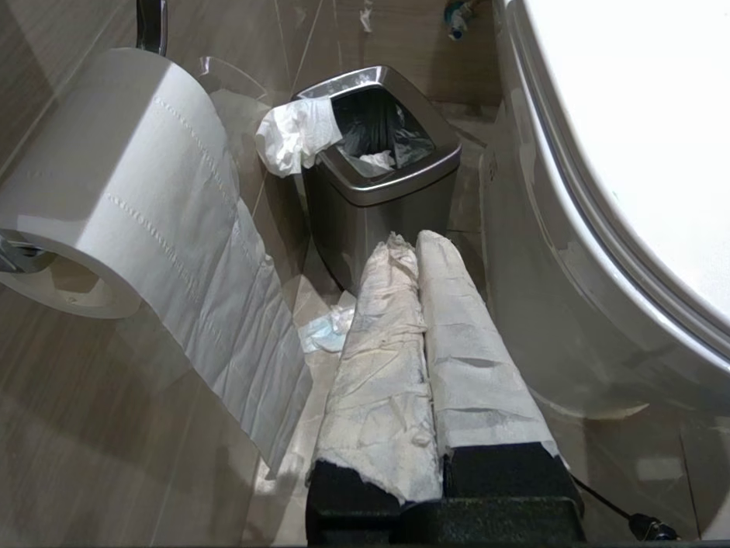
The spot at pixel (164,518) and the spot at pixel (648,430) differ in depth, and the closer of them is the spot at pixel (164,518).
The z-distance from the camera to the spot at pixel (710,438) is 67.5 cm.
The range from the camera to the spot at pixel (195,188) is 21.0 cm.
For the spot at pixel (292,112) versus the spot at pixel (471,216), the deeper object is the spot at pixel (471,216).
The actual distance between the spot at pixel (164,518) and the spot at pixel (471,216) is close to 75.2 cm.
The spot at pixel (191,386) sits 47.2 cm from the camera.
